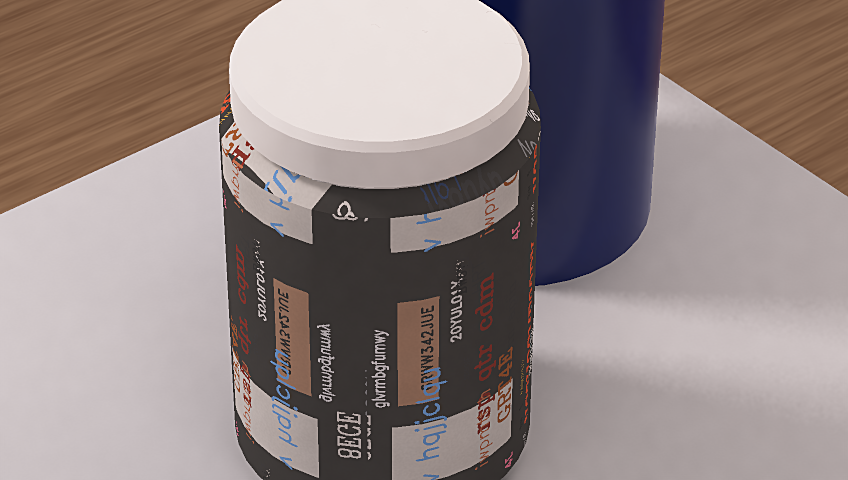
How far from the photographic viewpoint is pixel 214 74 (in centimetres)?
207.7

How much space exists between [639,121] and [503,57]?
0.129 m

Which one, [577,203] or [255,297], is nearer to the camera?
[255,297]

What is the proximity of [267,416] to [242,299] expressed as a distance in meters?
0.036

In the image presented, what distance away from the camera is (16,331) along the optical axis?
830 mm

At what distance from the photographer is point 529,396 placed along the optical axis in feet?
2.551

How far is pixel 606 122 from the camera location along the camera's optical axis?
819 millimetres

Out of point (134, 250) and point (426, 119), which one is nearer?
point (426, 119)

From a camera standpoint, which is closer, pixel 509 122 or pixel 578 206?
pixel 509 122

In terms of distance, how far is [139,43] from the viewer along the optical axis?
83.02 inches

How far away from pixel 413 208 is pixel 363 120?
0.026m

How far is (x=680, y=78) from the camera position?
81.68 inches

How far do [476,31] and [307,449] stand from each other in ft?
0.406

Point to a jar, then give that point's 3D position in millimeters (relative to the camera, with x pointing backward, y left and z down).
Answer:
(380, 239), at (-696, 11, 0)

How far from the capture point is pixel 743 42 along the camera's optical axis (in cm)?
211.2

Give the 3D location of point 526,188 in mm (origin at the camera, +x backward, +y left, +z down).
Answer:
(-717, -27, -13)

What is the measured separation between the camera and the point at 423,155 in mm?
686

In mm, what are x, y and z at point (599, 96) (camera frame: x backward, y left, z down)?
(-810, -52, -42)
